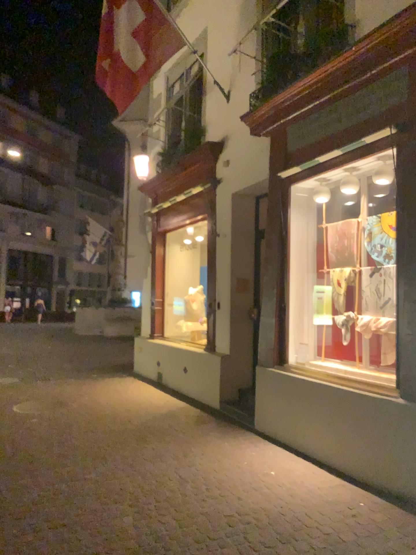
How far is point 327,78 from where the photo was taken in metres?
4.36

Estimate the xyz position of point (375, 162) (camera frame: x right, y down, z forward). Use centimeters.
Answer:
(150, -97, 415)

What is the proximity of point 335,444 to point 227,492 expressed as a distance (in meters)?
1.07

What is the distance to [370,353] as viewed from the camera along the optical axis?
14.0 ft

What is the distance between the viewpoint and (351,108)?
4.27 m

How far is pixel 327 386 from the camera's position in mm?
4125

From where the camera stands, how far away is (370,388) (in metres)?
3.82

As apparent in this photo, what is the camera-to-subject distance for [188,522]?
3.08 metres

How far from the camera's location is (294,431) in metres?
4.50

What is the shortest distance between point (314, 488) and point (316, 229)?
254cm

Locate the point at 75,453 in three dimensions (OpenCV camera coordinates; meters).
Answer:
(-1.23, 1.70, 4.37)

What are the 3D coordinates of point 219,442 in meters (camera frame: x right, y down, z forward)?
(0.12, 1.68, 4.59)

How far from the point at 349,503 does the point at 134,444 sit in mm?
2122

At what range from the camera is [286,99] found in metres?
4.97

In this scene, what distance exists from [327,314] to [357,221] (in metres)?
1.03

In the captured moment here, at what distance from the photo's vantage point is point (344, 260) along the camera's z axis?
182 inches

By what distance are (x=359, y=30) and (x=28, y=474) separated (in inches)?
194

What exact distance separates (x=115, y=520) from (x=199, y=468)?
3.29ft
